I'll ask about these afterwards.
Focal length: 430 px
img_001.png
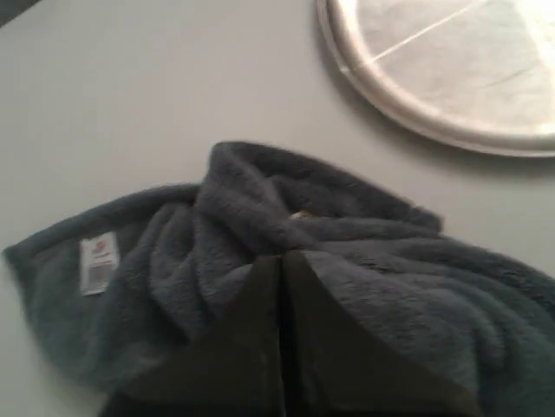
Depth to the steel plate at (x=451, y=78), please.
0.291 meters
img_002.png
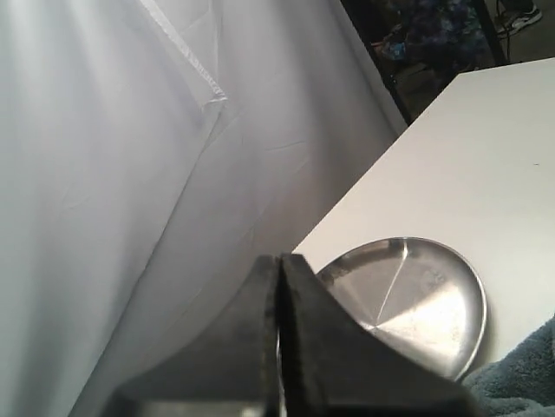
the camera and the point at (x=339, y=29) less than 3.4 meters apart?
yes
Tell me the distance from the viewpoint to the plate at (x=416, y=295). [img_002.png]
0.512 meters
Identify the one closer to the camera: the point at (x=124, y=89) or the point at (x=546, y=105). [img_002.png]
the point at (x=546, y=105)
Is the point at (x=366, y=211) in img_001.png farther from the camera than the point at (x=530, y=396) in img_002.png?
no
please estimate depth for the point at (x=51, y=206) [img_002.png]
0.917 meters
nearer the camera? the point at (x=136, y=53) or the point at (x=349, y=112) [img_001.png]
the point at (x=349, y=112)
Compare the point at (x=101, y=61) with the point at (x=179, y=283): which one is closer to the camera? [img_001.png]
the point at (x=179, y=283)
